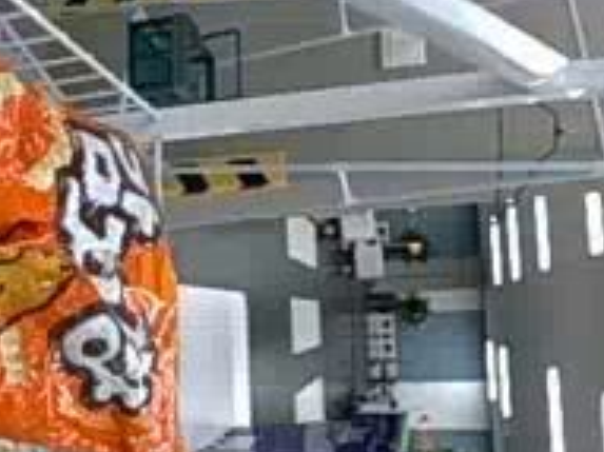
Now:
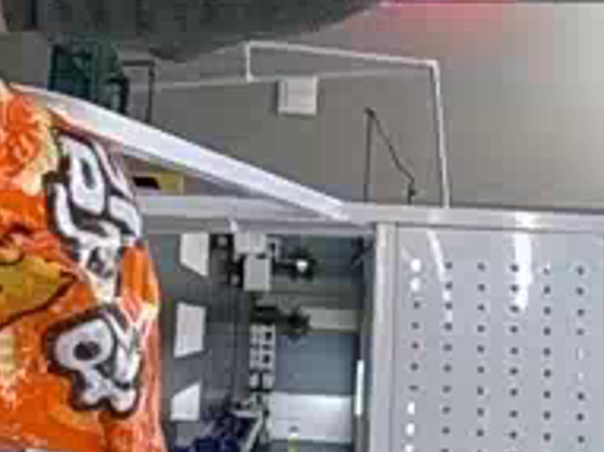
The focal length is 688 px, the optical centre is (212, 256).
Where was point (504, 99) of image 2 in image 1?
out of view
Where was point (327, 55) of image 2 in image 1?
out of view
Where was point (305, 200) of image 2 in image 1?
[517, 48]
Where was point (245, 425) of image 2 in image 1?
[392, 423]
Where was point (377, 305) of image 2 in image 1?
out of view
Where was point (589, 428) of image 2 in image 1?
out of view
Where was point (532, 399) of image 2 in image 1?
out of view
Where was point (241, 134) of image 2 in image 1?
hidden
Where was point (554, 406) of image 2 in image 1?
out of view
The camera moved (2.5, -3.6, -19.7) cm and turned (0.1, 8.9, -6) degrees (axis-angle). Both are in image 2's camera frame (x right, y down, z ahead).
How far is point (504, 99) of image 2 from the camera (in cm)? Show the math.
In image 1: out of view, so can't triangulate
Depth by eye: about 214.9 cm
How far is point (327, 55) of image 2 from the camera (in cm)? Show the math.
In image 1: out of view, so can't triangulate
Depth by eye: about 221.5 cm
